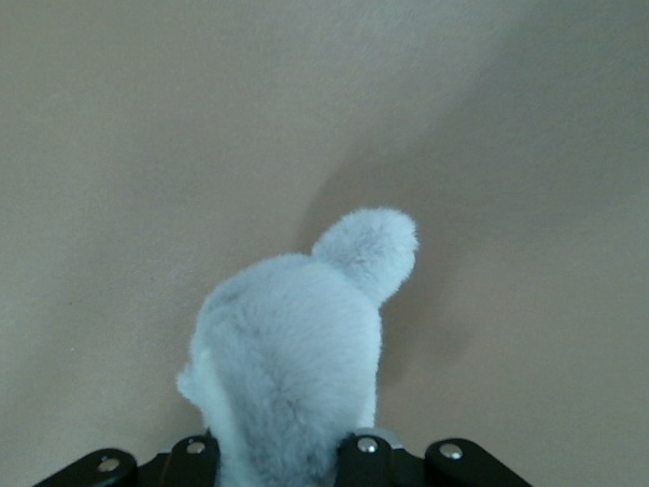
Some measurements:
Operator: How far from point (x=634, y=257) is point (x=628, y=250)? (Unit: cm)
Robot: 0.5
Operator: If you measured from the camera, would point (x=248, y=327) or point (x=198, y=263) be closer?
Robot: point (x=248, y=327)
Operator: What distance separates point (x=51, y=405) from the camera? (Unit: cm)
Robot: 26.7
Operator: Could you tell me how far apart point (x=632, y=25) and point (x=51, y=405) really are? (Unit: cm)
Robot: 35.3
Operator: How far are point (x=198, y=263) and point (x=248, y=327) from each other? (Unit: cm)
Robot: 12.4
